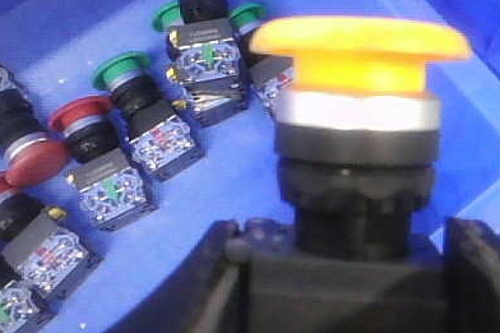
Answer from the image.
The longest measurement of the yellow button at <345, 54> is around 3.8 cm.
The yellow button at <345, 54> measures 1.2 cm across.
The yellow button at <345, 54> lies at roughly 10.4 cm from the camera.
